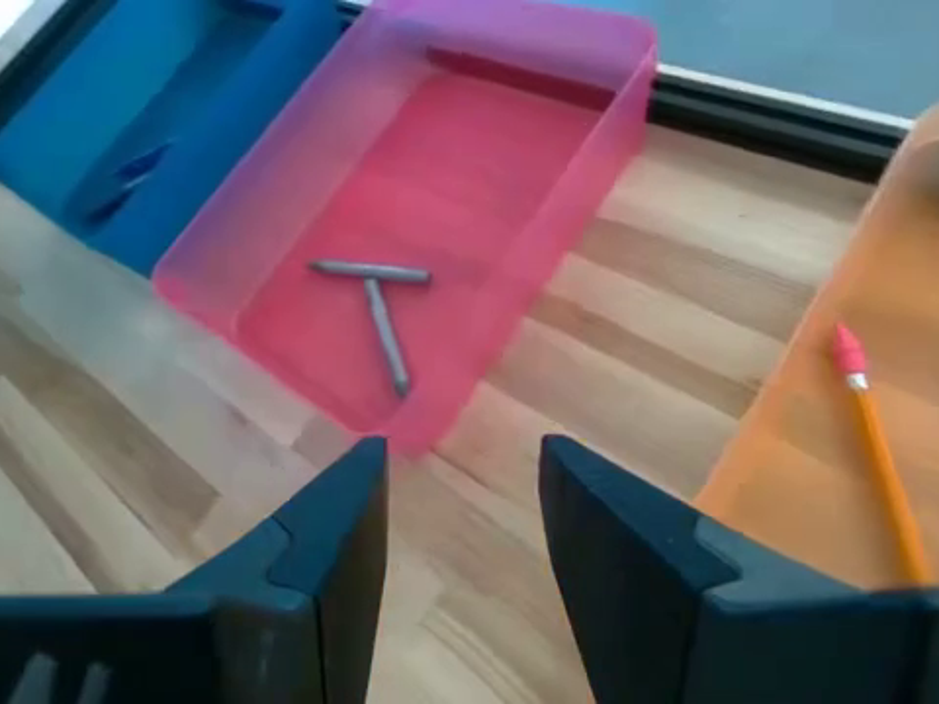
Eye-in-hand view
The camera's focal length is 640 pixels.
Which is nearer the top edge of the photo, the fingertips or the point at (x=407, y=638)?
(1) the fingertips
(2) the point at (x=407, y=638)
1
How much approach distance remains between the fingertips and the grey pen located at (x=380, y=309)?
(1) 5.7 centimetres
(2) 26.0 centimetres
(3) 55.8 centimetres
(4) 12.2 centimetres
2
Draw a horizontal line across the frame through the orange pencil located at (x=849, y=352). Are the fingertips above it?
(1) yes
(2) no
2
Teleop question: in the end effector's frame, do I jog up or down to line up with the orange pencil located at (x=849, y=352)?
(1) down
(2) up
1
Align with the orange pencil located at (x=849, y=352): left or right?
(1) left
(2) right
2
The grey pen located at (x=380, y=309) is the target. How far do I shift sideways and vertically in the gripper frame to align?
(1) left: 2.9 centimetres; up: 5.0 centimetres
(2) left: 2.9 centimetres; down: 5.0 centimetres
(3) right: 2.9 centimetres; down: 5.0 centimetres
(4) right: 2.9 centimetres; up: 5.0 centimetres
2
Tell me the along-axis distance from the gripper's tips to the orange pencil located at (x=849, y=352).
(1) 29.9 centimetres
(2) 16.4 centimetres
2
